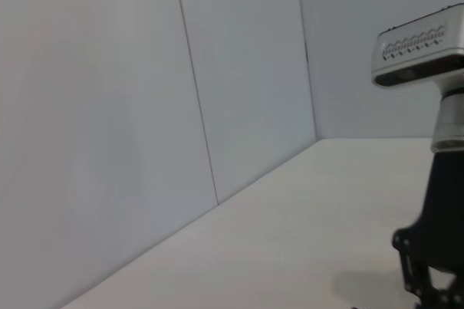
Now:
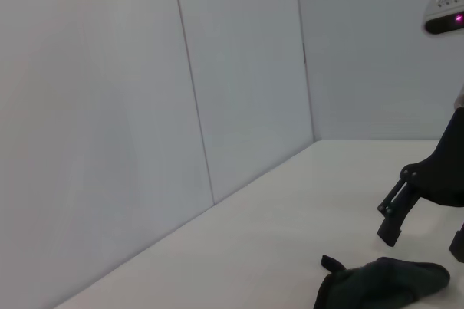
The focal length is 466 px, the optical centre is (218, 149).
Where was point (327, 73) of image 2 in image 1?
[329, 72]
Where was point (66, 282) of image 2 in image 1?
[71, 282]
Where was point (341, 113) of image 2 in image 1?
[343, 111]
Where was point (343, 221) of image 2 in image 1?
[345, 220]
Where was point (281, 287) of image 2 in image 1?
[283, 286]
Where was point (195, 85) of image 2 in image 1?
[198, 86]
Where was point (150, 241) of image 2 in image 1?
[154, 241]
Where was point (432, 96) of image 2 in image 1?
[434, 94]
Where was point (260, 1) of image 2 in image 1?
[261, 1]
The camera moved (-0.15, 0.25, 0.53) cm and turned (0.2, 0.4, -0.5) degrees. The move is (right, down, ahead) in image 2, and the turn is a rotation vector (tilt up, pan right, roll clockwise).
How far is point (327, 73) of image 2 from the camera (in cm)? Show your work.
In image 1: (329, 72)
Lens distortion: small
Corrected for the turn = (329, 72) rotated by (-0.2, -0.4, 0.5) degrees = (326, 75)
Disparity in y = 75 - 73 = 2 px, too small to triangulate
Depth by eye: about 100.8 cm
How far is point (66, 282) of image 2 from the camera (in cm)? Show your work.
In image 1: (71, 282)
Lens distortion: small
Corrected for the turn = (71, 282) rotated by (-0.2, -0.4, 0.5) degrees = (66, 283)
Disparity in y = 283 - 282 = 1 px, too small to triangulate
Depth by eye: about 57.0 cm
